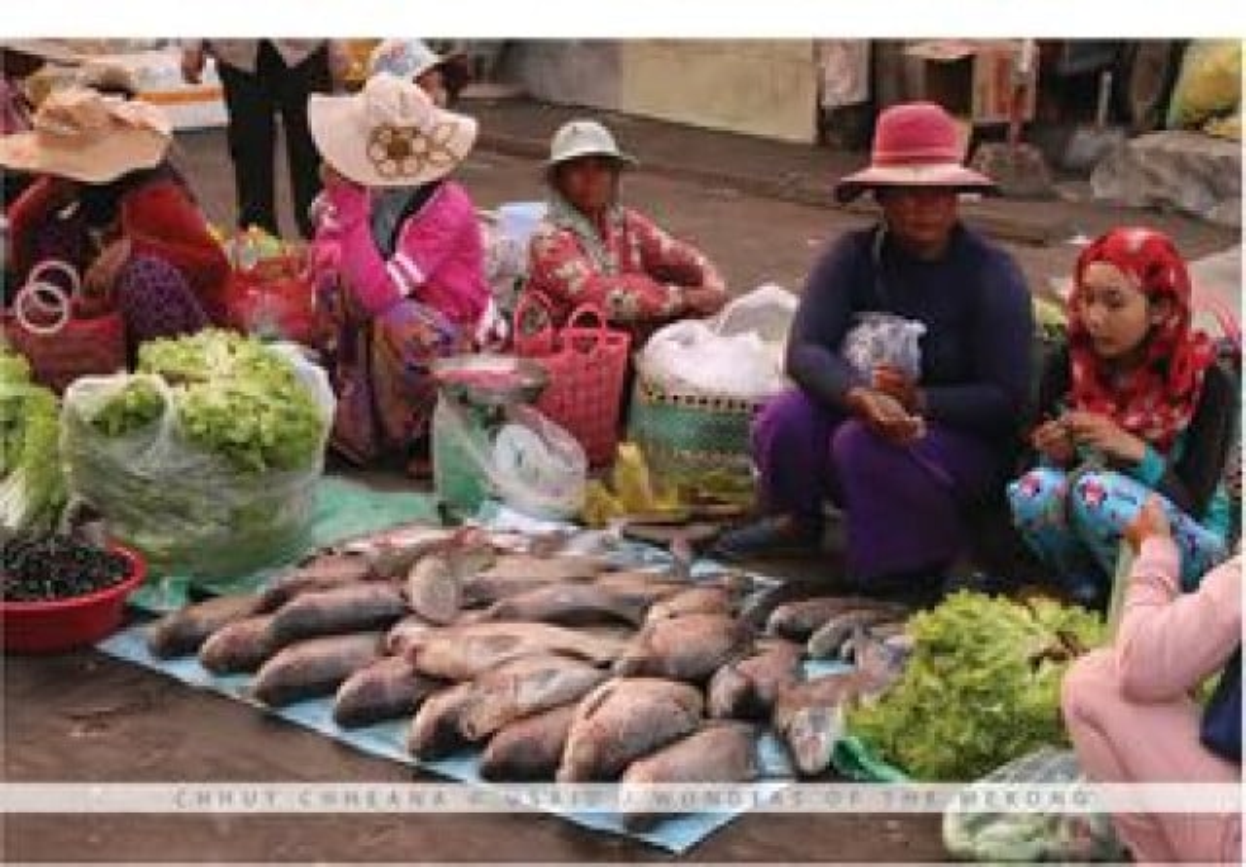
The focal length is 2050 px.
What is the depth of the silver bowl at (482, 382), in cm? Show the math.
Edge pixels: (433, 379), (545, 379)
Real size ≈ 27.9 cm
Size in the image = 545 − 433 = 112 px
Depth = focal length × real size / size in the image = 2050 × 27.9 / 112 = 510.7 cm
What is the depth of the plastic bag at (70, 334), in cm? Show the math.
Edge pixels: (30, 270), (124, 368)
Real size ≈ 33.8 cm
Size in the image = √((124 − 30)² + (368 − 270)²) = 136 px
Depth = focal length × real size / size in the image = 2050 × 33.8 / 136 = 509.5 cm
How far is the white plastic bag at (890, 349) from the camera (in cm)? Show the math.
Edge pixels: (842, 347), (921, 347)
Real size ≈ 17.6 cm
Size in the image = 921 − 842 = 79 px
Depth = focal length × real size / size in the image = 2050 × 17.6 / 79 = 456.7 cm
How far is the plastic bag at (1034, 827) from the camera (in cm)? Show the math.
Edge pixels: (943, 843), (1123, 843)
Real size ≈ 30.4 cm
Size in the image = 1123 − 943 = 180 px
Depth = focal length × real size / size in the image = 2050 × 30.4 / 180 = 346.2 cm
